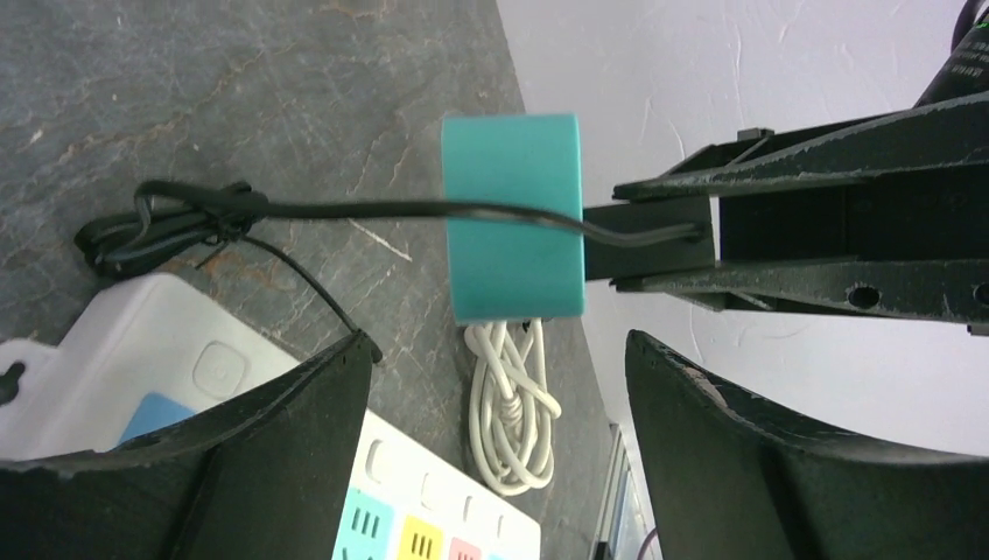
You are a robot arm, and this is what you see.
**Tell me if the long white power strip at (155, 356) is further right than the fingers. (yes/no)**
No.

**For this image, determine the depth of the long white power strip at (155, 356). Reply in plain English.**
About 0.135 meters from the camera.

